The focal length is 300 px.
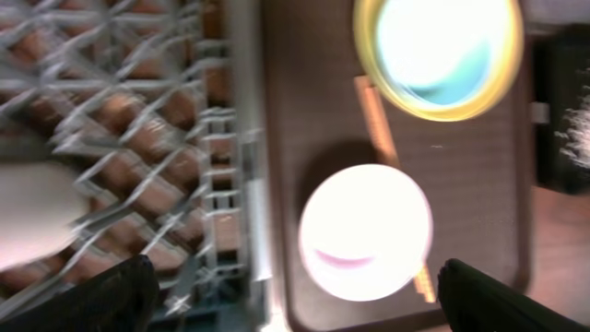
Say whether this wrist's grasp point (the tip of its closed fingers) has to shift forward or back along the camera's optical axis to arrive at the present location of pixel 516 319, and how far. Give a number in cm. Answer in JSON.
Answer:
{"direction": "back", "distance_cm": 3.1}

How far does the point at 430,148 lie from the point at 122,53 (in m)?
0.310

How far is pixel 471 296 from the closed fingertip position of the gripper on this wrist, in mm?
50

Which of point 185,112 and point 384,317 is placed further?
point 384,317

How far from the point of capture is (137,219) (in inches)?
10.22

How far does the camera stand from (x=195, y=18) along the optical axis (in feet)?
0.849

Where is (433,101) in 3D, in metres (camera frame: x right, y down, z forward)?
(0.142, -0.067, 0.311)

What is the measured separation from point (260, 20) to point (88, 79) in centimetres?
15.6

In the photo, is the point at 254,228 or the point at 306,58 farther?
the point at 306,58

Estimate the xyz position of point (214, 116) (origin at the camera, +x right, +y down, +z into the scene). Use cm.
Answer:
(-7.3, -4.4, 26.2)

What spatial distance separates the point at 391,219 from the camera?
0.302 m

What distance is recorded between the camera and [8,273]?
244 millimetres

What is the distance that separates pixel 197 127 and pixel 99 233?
0.121 m

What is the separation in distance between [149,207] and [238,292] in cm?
11.1

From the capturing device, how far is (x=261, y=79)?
28.0cm

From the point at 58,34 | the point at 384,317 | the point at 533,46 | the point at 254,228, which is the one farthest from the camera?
the point at 533,46

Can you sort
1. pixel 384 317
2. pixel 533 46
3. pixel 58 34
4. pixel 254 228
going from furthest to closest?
pixel 533 46
pixel 384 317
pixel 58 34
pixel 254 228

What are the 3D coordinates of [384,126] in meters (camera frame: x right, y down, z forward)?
(0.090, -0.041, 0.310)

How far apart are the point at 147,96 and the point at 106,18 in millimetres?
68

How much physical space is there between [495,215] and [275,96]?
0.941ft

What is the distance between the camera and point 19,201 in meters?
0.180

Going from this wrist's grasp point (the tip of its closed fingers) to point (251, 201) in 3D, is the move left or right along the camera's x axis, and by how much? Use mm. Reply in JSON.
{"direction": "left", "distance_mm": 29}

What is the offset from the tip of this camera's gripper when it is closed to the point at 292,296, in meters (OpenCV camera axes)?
(-0.004, 0.094, 0.199)

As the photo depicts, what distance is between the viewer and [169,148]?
0.871ft

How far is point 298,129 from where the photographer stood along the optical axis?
29.2 cm

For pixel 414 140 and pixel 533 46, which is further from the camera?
pixel 533 46

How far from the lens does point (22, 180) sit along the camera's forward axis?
7.55 inches
